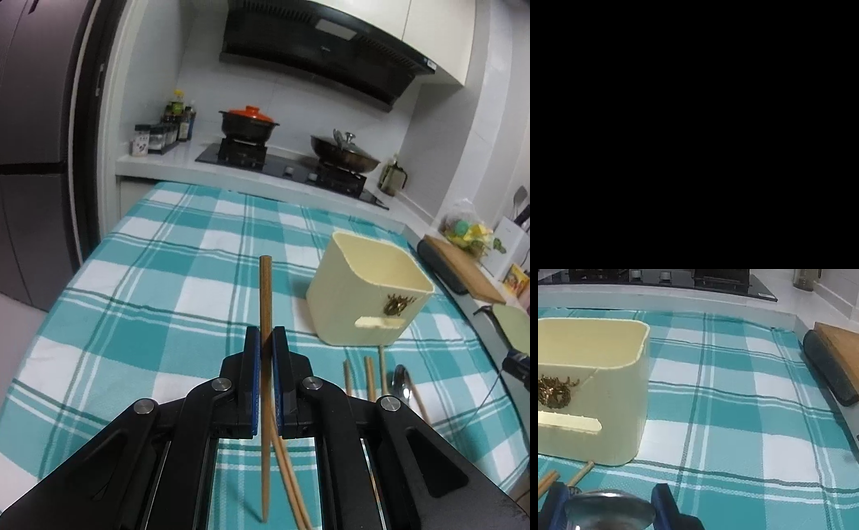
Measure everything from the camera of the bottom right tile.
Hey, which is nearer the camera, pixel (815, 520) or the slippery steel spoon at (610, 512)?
The slippery steel spoon at (610, 512).

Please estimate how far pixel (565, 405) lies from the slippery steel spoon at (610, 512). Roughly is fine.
Roughly 19 centimetres.

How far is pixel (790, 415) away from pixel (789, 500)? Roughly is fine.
Roughly 16 centimetres.

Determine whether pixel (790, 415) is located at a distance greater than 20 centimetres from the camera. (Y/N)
Y.

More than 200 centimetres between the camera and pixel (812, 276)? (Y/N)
N.

